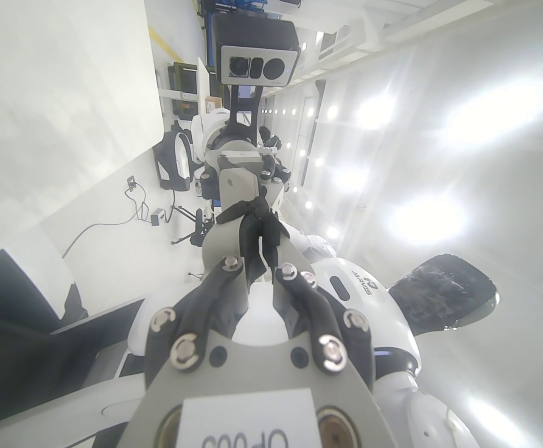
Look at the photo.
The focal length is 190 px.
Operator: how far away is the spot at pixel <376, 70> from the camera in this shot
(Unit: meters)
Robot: Roughly 4.429 m.
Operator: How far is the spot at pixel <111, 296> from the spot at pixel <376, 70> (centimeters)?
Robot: Close to 641.0 cm.
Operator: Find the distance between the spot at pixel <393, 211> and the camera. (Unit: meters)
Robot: Somewhere near 4.289 m.
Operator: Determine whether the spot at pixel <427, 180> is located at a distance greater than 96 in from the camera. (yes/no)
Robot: yes
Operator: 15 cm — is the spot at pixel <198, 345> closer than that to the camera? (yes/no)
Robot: yes
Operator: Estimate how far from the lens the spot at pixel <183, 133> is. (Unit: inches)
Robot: Close to 94.4 in.
